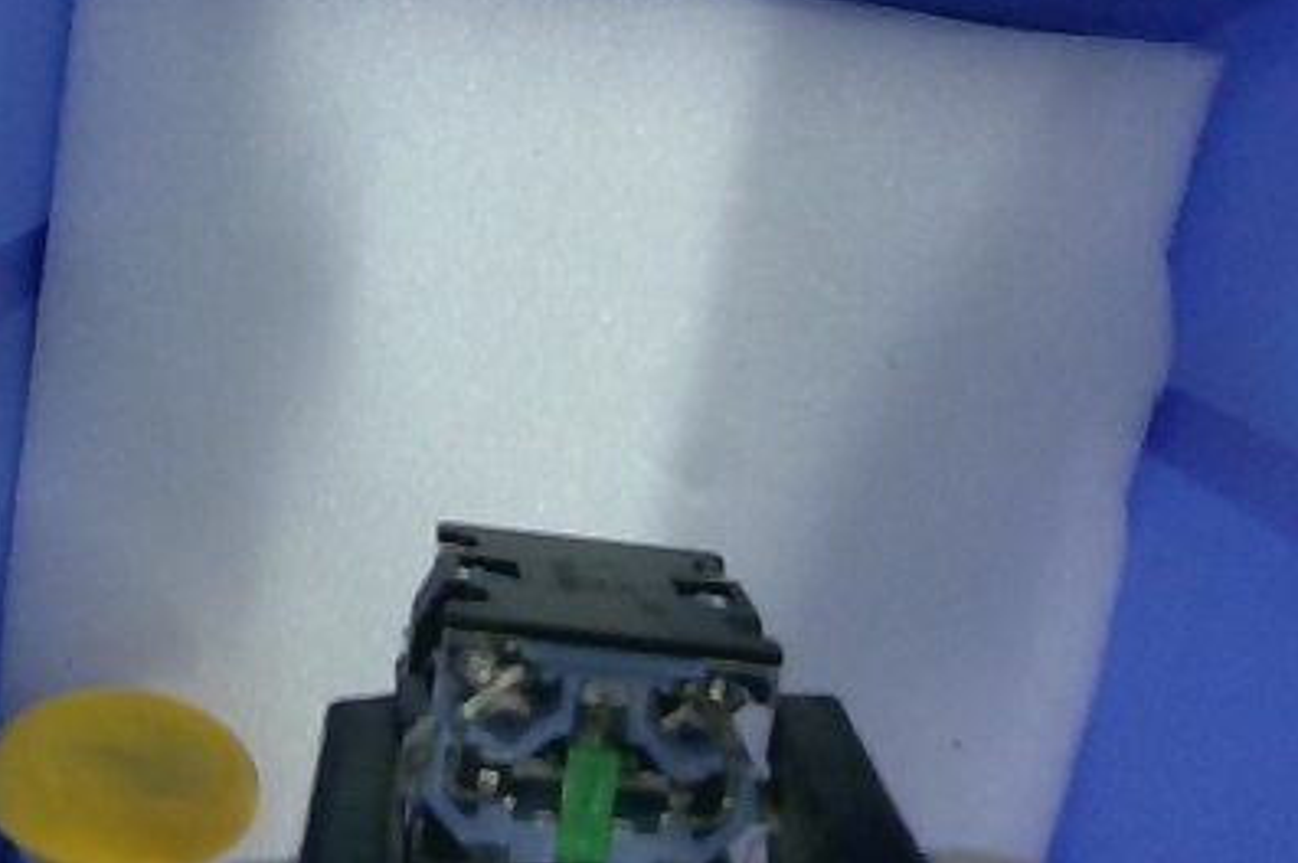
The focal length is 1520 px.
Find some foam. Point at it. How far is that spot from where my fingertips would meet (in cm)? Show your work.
Where the fingertips would meet: at (583, 790), depth: about 16.0 cm
Foam: at (665, 253), depth: about 22.8 cm
Forward = object depth - fingertip depth = 22.8 - 16.0 = 6.8 cm
Right of the fingertips: about 1.7 cm
Down from the fingertips: about -5.6 cm
Straight-line distance = sqrt(forward^2 + right^2 + down^2) = sqrt(6.8^2 + 1.7^2 + (-5.6)^2) = 9.0 cm
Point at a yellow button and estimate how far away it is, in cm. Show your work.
Pixel: (119, 792)
Edges: (11, 838), (227, 730)
Size in pixels = sqrt((227 - 11)^2 + (838 - 730)^2) = 241 px
Real size: about 3.3 cm
Distance = focal length * real size / size in pixels = 1520 * 3.3 / 241 = 20.8 cm
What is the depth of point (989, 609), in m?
0.238
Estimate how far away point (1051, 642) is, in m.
0.239
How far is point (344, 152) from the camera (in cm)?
22.4
